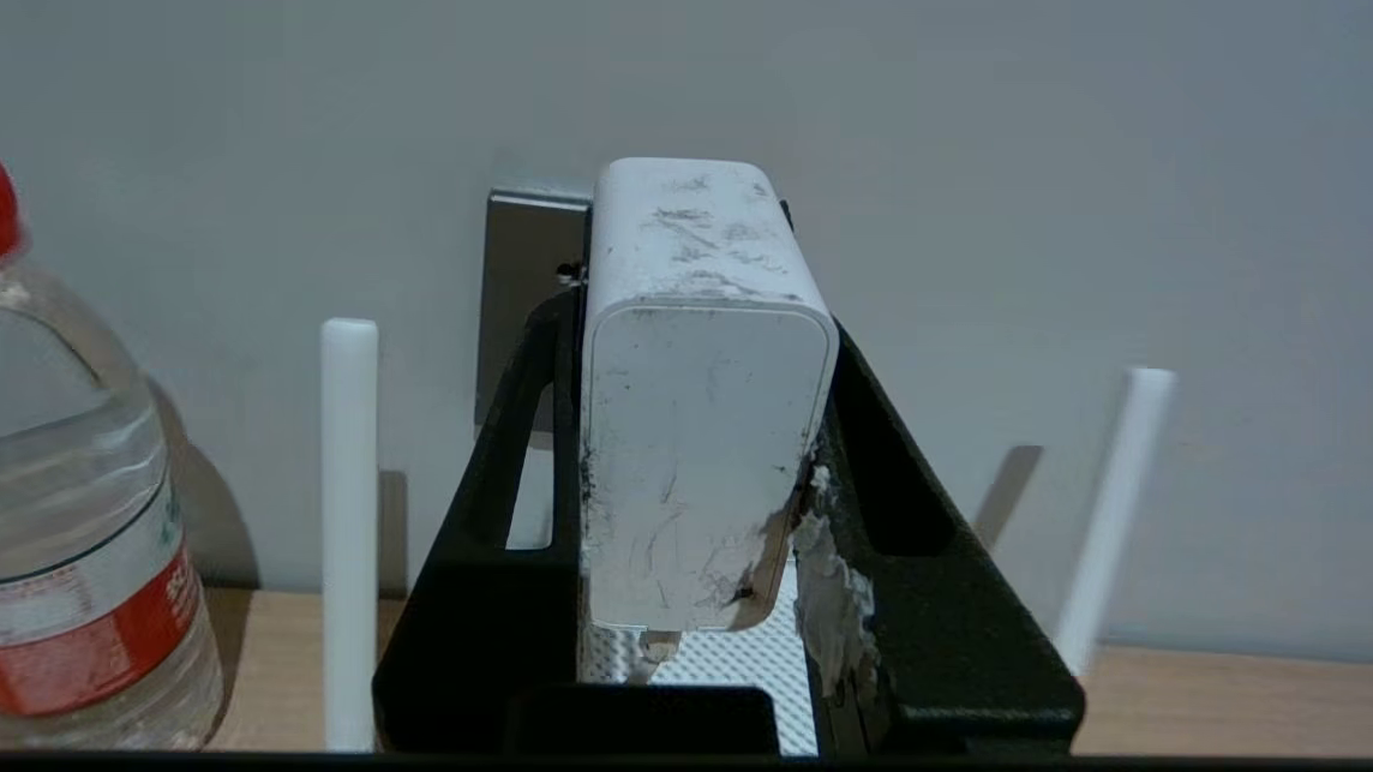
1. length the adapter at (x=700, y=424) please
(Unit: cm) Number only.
7.0
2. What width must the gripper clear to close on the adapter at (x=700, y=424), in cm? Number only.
2.9
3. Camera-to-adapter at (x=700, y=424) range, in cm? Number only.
9.4
